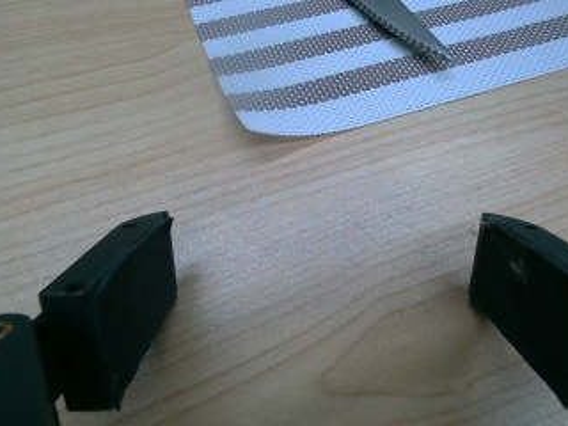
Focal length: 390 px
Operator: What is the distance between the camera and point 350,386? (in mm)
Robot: I'd say 92 mm.
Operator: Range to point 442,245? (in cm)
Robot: Its depth is about 11.0 cm.
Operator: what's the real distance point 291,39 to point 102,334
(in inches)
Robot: roughly 5.0 in
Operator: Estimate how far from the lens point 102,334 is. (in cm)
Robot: Maybe 6.3 cm.
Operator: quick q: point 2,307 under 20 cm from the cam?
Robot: Yes.
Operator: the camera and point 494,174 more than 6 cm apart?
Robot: Yes.
